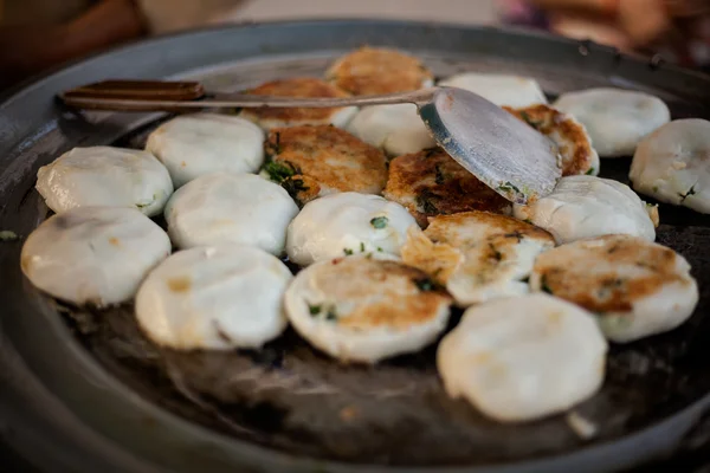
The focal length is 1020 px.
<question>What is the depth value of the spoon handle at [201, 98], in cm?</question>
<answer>67.2</answer>
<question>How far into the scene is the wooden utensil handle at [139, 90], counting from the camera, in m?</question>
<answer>0.669</answer>
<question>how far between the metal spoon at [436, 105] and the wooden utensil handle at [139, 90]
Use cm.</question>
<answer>19.8</answer>
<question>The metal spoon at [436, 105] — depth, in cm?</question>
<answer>62.0</answer>
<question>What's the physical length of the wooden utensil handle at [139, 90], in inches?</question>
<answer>3.6</answer>
